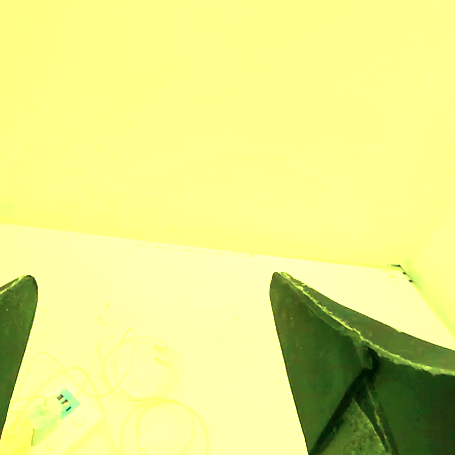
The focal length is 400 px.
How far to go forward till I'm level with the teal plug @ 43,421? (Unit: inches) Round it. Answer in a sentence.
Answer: It's 2 inches.
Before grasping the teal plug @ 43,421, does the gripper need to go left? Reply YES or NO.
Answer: YES
